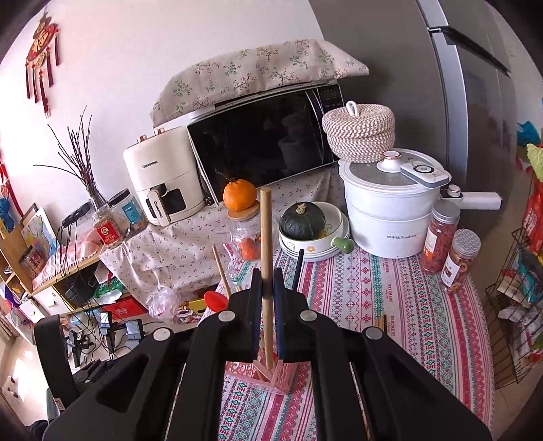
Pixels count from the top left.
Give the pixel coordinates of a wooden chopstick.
266,237
